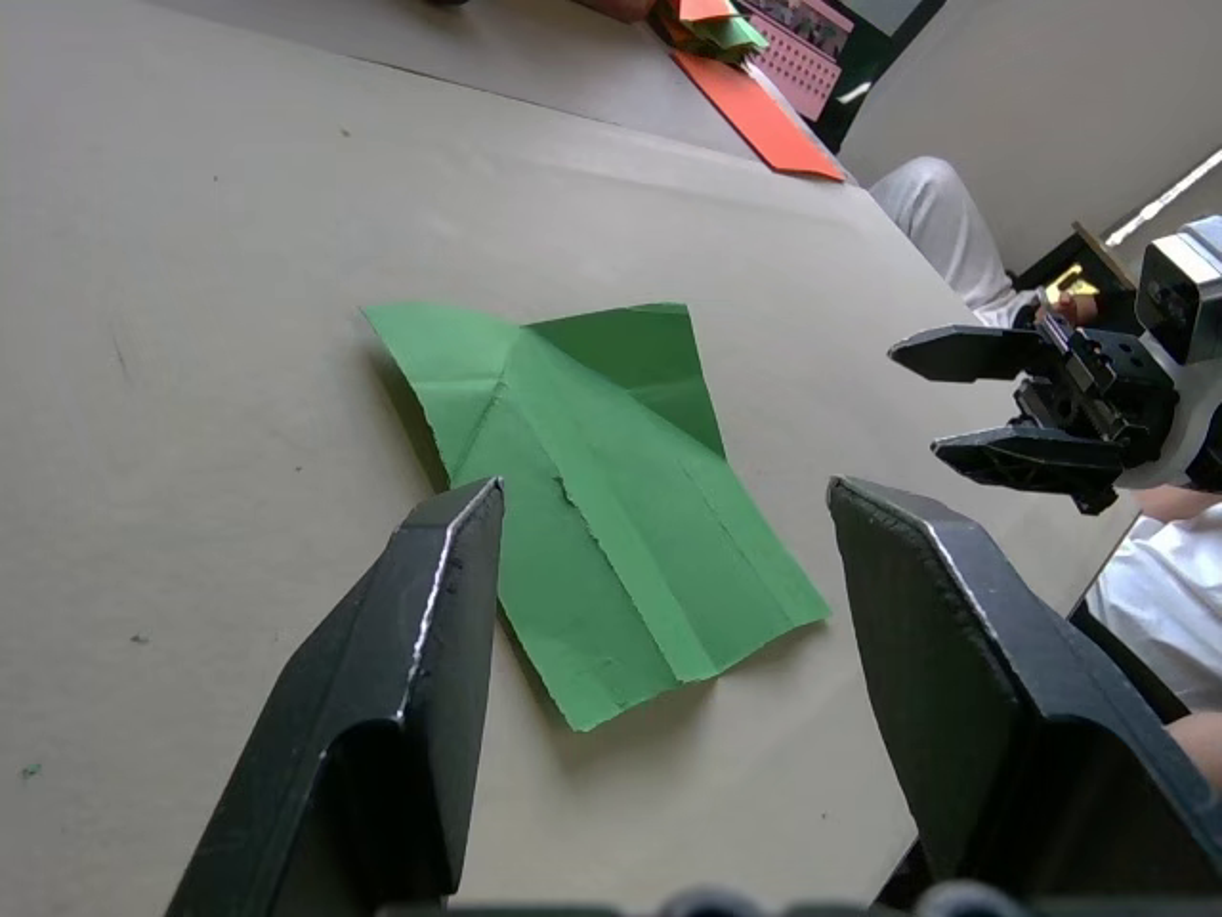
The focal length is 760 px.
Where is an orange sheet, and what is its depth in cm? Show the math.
Position in the image: (783, 144)
Endpoints: (694, 55), (811, 173)
Span in the image = sqrt((811 - 694)^2 + (173 - 55)^2) = 166 px
Actual span: about 15.9 cm
Distance from the camera = focal length * actual span / span in the image = 760 * 15.9 / 166 = 72.8 cm
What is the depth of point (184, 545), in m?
0.17
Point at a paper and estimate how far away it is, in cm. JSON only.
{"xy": [646, 574], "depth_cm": 24.4}
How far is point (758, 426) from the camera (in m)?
0.35
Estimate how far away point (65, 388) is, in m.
0.18
